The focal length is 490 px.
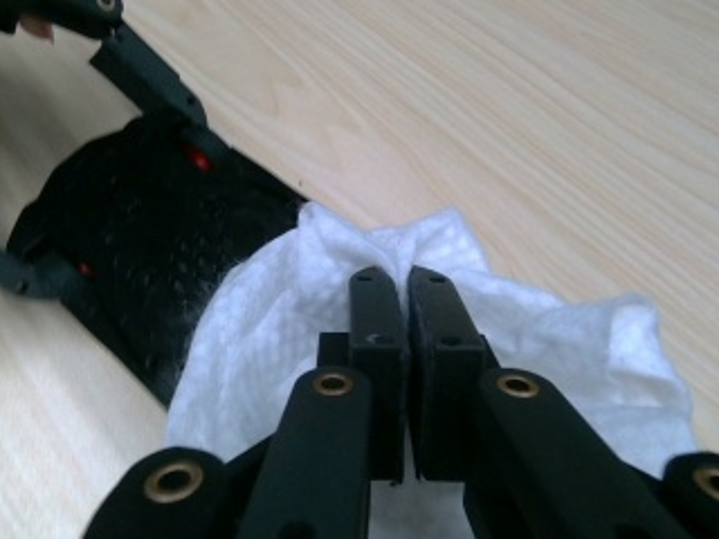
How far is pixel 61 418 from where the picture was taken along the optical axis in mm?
135

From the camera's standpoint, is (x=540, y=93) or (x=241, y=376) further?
(x=540, y=93)

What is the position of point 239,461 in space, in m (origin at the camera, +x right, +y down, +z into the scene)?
(-0.015, 0.024, 0.061)

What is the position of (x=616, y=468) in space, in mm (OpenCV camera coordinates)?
(27, 21, 52)

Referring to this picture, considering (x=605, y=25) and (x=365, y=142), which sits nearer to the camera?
(x=365, y=142)

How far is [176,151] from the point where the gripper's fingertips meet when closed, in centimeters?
8.5

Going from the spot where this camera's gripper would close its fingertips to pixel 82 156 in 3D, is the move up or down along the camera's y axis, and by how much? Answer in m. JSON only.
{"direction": "up", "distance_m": 0.041}

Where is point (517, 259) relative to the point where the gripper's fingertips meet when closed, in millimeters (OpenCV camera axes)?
(54, -10, 73)

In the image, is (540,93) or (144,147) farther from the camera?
(540,93)

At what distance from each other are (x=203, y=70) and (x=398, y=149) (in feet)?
0.323

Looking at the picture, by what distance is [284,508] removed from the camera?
47 millimetres

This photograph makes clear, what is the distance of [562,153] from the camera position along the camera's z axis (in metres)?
0.221

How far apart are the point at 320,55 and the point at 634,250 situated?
167 millimetres

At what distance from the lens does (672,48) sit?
282mm

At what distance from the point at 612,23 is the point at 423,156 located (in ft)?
0.568

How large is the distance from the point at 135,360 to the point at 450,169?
0.143 meters

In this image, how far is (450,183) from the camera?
203 mm

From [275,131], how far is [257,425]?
14.8 cm

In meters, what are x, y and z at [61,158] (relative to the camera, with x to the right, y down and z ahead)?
(-0.115, -0.043, 0.185)

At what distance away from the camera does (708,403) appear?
16.3cm

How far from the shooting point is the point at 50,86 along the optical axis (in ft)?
0.674

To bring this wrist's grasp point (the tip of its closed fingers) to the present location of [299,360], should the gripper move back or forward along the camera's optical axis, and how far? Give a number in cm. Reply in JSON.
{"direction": "back", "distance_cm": 2.1}

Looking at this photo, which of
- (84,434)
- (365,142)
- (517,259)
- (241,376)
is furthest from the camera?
(365,142)

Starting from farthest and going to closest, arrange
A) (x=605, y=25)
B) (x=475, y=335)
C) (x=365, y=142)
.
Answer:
(x=605, y=25)
(x=365, y=142)
(x=475, y=335)

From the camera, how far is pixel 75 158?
146 mm

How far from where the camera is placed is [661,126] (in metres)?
0.240
